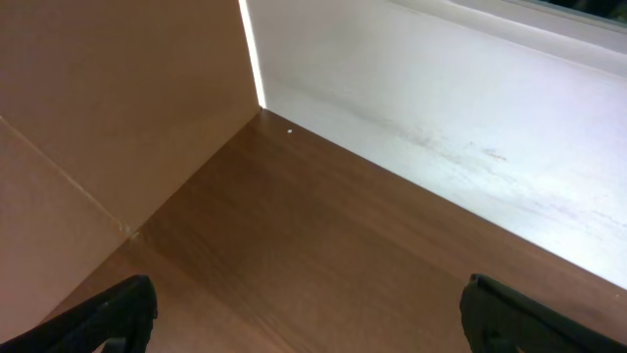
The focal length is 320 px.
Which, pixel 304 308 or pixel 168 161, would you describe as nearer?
pixel 304 308

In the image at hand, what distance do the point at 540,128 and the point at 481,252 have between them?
10.68 inches

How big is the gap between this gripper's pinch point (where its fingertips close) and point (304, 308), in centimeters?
50.9

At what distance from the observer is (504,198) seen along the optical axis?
1.964 feet

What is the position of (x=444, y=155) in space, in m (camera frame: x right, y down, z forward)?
(0.249, -0.042, 0.609)

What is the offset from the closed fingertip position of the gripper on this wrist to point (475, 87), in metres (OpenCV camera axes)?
(0.247, -0.170, 0.387)

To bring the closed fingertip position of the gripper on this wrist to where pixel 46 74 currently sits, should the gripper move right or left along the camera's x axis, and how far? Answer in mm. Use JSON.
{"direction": "left", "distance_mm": 351}

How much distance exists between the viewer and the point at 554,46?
1.272 feet

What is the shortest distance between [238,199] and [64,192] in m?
0.299

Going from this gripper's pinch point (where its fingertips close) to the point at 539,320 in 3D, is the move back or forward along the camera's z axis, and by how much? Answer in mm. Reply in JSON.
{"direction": "back", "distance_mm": 30}

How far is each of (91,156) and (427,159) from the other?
0.603 meters

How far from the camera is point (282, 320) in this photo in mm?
552

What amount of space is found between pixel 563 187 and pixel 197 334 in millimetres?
656

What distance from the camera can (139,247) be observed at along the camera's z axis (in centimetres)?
62.1

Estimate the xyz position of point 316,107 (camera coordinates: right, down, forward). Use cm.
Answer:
(0.6, -15.8, 71.8)

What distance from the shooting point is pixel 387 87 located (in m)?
0.575

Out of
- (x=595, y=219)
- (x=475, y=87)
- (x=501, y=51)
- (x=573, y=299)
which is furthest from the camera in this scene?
(x=573, y=299)

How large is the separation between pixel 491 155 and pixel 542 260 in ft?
0.839

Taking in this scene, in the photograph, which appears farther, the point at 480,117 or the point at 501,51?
the point at 480,117

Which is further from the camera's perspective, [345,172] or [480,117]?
[345,172]

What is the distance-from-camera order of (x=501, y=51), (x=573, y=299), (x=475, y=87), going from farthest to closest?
(x=573, y=299) → (x=475, y=87) → (x=501, y=51)

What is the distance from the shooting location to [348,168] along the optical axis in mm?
734

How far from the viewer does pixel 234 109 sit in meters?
0.750

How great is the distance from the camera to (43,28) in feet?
1.289

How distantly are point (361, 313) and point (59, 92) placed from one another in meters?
0.578

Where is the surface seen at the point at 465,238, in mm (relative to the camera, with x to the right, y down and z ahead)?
(307, 124, 642)

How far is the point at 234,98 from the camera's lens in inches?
28.88
